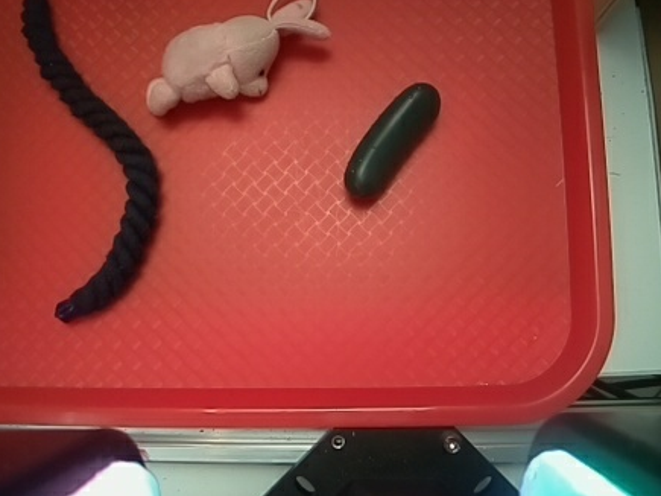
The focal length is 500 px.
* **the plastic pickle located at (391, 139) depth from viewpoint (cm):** 27.2
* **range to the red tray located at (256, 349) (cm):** 28.8
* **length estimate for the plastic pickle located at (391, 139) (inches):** 3.0
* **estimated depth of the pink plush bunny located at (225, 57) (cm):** 26.5
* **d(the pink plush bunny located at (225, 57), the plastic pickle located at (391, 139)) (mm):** 99
